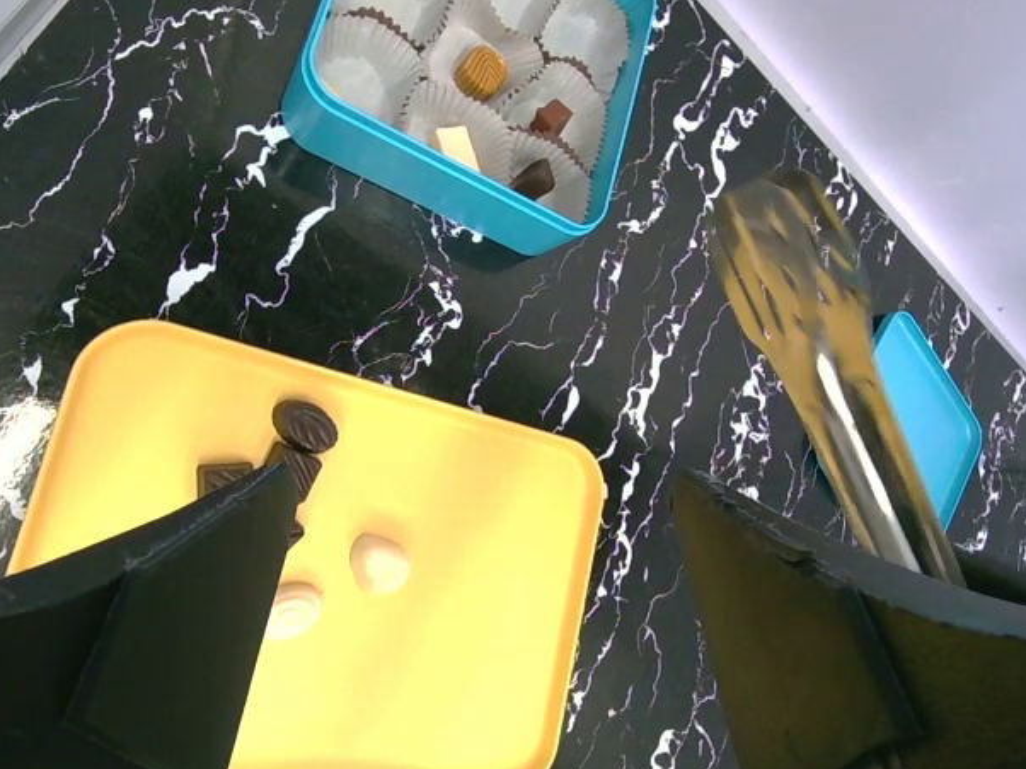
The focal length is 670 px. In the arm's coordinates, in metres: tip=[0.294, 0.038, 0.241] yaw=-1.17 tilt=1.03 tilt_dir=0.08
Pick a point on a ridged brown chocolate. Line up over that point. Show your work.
Ridged brown chocolate: pixel (305, 427)
Where the gripper would land: (282, 467)
Gap right in the image ≈ 0.008 m
Gap up in the image ≈ 0.021 m
Image right, in the arm's axes = (cos(yaw), sin(yaw)) = (cos(-1.17), sin(-1.17)) = (0.390, -0.921)
Image up, in the arm's axes = (-sin(yaw), cos(yaw)) = (0.921, 0.390)
Move = gap right × image right + gap up × image up = 0.008 × (0.390, -0.921) + 0.021 × (0.921, 0.390) = (0.022, 0.001) m
New position = tip + move = (0.294, 0.038) + (0.022, 0.001) = (0.316, 0.039) m
Length of the move = √(0.022² + 0.001²) = 0.022 m
Already lined up (within 0.02 m)? 0.022 ≥ 0.02, so no
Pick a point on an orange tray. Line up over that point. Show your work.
Orange tray: pixel (423, 693)
Where the gripper would land: (282, 467)
Gap right in the image ≈ 0.083 m
Gap up in the image ≈ -0.130 m
Image right, in the arm's axes = (cos(yaw), sin(yaw)) = (cos(-1.17), sin(-1.17)) = (0.390, -0.921)
Image up, in the arm's axes = (-sin(yaw), cos(yaw)) = (0.921, 0.390)
Move = gap right × image right + gap up × image up = 0.083 × (0.390, -0.921) + (-0.130) × (0.921, 0.390) = (-0.087, -0.127) m
New position = tip + move = (0.294, 0.038) + (-0.087, -0.127) = (0.207, -0.089) m
Length of the move = √((-0.087)² + (-0.127)²) = 0.154 m
Already lined up (within 0.02 m)? 0.154 ≥ 0.02, so no
